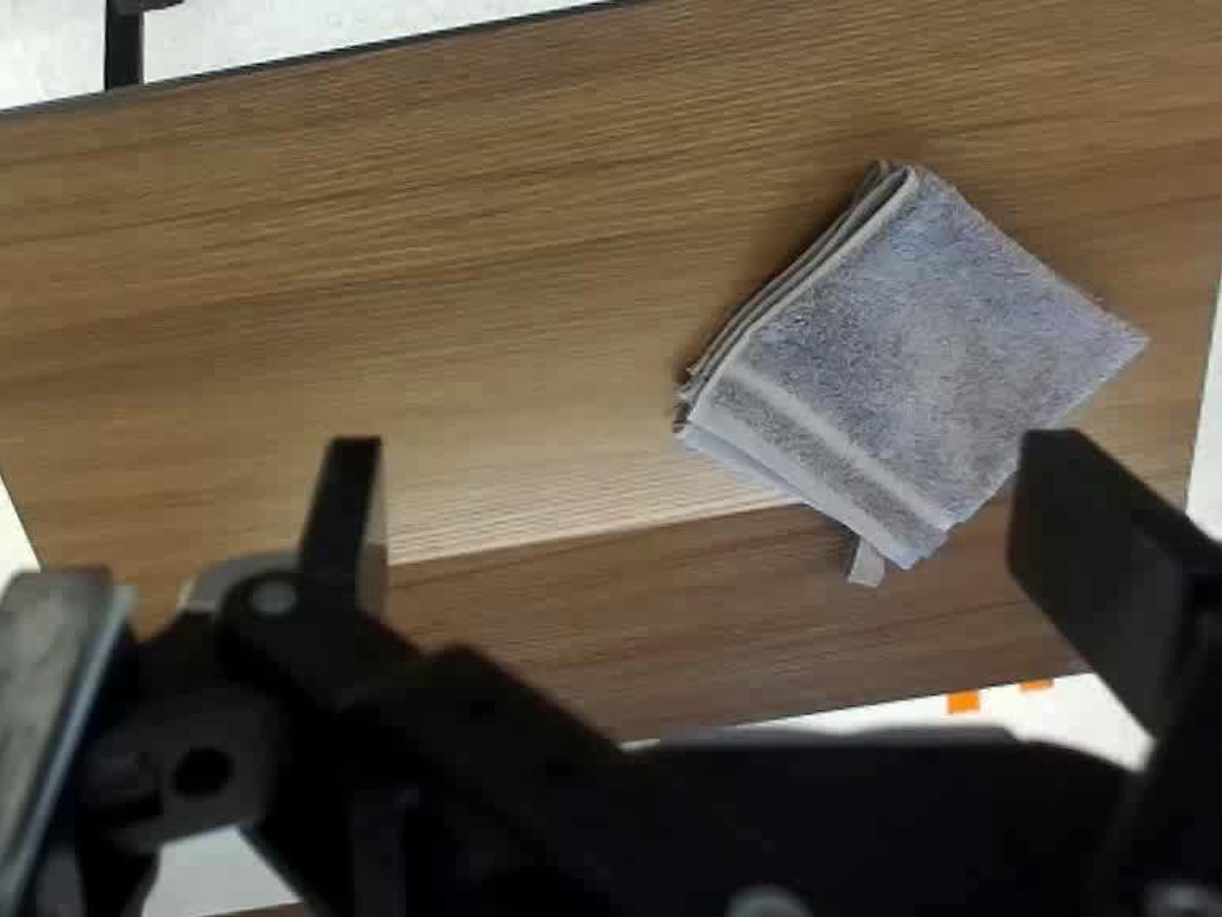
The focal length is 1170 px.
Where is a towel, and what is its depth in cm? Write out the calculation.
Location: (914, 349)
Opposite edges: (785, 492), (1018, 246)
Size in the image = √((1018 − 785)² + (492 − 246)²) = 339 px
True size ≈ 17.1 cm
Distance = focal length × true size ÷ size in the image = 1170 × 17.1 ÷ 339 = 59.0 cm
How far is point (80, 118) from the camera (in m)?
0.533
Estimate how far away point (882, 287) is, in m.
0.577
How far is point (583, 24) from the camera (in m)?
0.529
